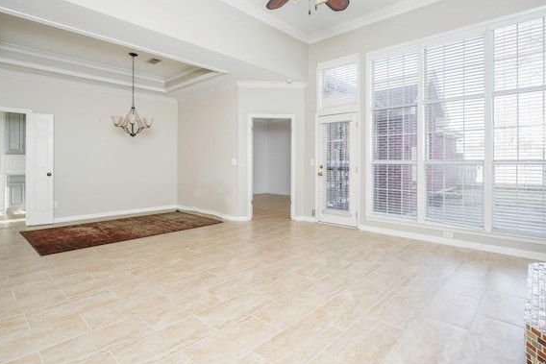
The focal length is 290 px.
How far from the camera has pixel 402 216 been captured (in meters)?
4.59

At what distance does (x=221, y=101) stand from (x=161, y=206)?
320 cm

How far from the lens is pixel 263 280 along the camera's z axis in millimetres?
2971

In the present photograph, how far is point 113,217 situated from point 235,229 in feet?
9.94

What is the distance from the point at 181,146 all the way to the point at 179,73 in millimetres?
1877

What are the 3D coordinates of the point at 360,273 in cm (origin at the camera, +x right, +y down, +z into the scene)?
(96, 98, 312)

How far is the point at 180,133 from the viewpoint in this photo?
7587 millimetres

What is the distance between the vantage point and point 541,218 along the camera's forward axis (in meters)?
3.40

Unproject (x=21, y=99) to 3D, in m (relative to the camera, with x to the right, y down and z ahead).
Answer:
(-4.72, -1.57, 5.65)

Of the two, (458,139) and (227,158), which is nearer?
(458,139)

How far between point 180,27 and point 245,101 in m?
2.31

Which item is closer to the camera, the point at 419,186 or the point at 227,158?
the point at 419,186

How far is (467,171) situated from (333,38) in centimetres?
331

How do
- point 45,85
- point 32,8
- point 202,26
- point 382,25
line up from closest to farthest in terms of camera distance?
point 32,8 → point 202,26 → point 382,25 → point 45,85

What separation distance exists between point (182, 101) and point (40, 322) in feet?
20.0

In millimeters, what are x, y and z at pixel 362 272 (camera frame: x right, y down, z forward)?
(985, 980, 3151)

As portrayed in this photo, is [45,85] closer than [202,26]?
No

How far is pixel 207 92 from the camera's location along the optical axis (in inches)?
261

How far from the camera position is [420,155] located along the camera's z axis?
4325 mm

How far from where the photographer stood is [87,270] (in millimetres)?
3354

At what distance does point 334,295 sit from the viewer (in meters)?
2.62

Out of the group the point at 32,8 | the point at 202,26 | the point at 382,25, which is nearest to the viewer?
the point at 32,8

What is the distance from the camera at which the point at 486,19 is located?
12.0 feet
